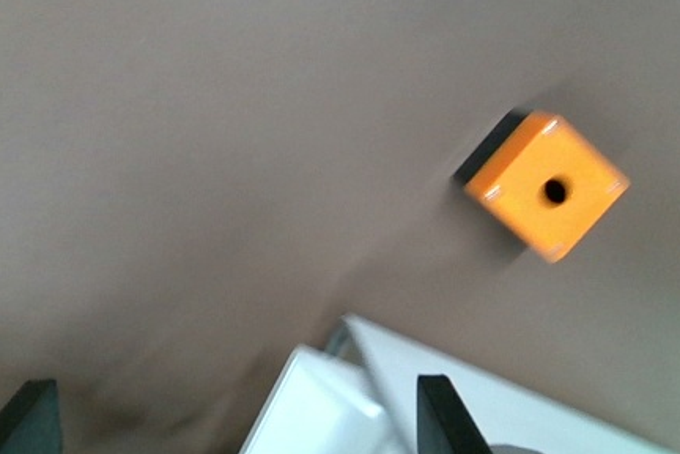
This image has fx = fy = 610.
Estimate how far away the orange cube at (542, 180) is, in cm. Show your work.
Real size ≈ 9.9 cm
Edges: (491, 134), (593, 226)
Size in pixels = √((593 − 491)² + (226 − 134)²) = 137 px
Depth = focal length × real size ÷ size in pixels = 610 × 9.9 ÷ 137 = 44.1 cm
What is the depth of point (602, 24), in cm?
46.2
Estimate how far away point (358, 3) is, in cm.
44.6
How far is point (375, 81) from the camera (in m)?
0.458
